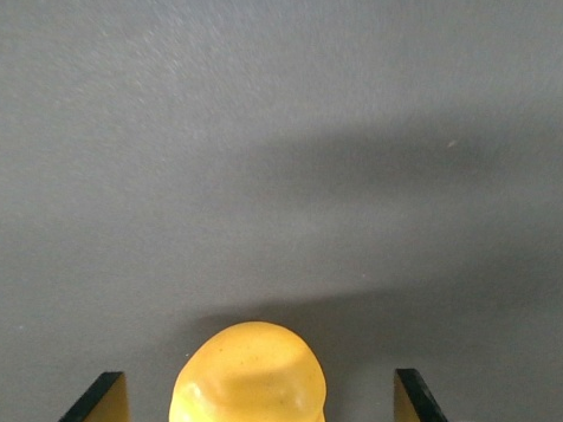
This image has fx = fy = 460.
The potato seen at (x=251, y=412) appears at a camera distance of 6.7 inches.
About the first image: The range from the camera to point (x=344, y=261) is 8.0 inches.
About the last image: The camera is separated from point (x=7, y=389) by 9.1 inches.
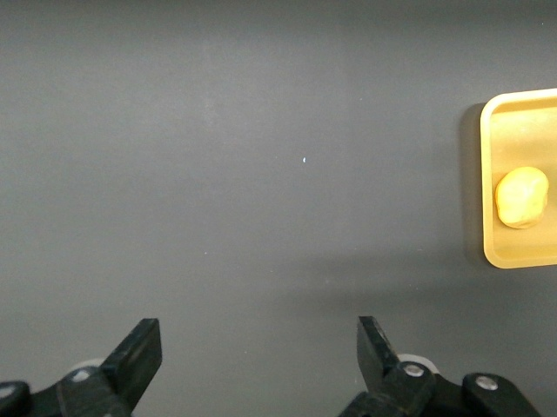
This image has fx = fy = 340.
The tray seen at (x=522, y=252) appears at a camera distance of 20.8 inches.
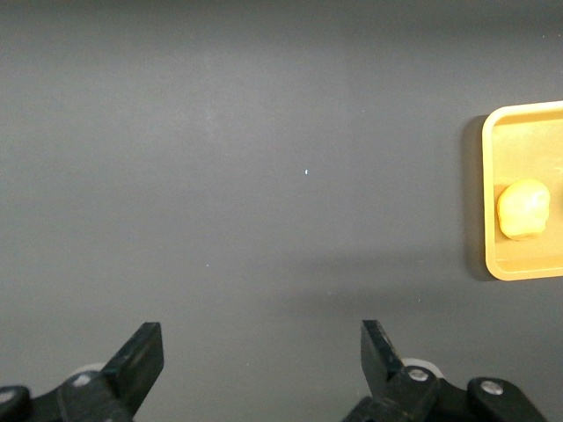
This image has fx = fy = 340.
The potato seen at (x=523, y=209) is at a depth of 19.1 inches.
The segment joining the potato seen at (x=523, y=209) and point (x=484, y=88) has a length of 7.5 inches.
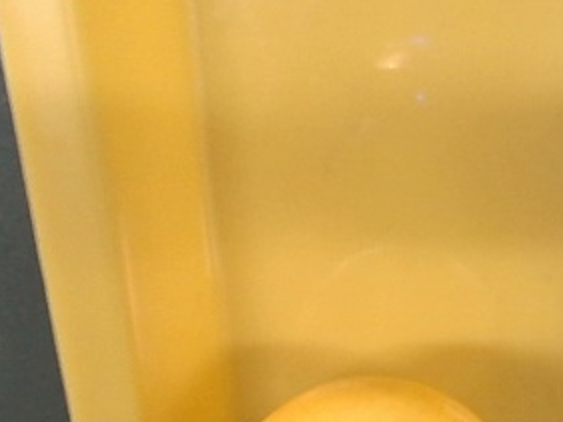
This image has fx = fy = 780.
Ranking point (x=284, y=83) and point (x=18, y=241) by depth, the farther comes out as point (x=18, y=241).
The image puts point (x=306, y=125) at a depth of 6.3 inches.
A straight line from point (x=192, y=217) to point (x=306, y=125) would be 1.2 inches long.
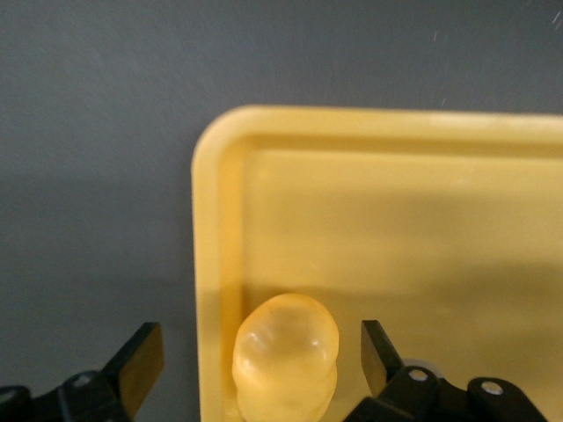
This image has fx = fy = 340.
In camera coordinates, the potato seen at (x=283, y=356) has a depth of 7.5 inches.
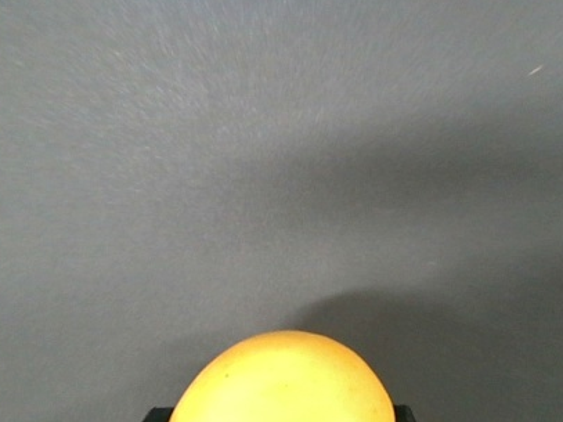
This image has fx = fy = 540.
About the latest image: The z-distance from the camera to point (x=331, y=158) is 7.0 inches.
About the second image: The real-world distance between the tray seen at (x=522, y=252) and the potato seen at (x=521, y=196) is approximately 4.2 inches.
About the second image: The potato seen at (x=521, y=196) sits 18.8 inches from the camera.
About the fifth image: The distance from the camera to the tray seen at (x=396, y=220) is 8.8 inches.
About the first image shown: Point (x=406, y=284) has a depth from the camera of 8.0 inches.
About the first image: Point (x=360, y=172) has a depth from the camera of 7.7 inches.
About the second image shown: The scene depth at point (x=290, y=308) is 21.9 inches.
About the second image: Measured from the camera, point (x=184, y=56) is 20.1 inches away.
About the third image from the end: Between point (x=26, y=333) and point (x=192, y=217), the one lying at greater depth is point (x=26, y=333).
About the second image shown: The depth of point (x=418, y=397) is 3.6 inches.
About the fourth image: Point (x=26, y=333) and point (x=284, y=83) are 3.4 inches apart.
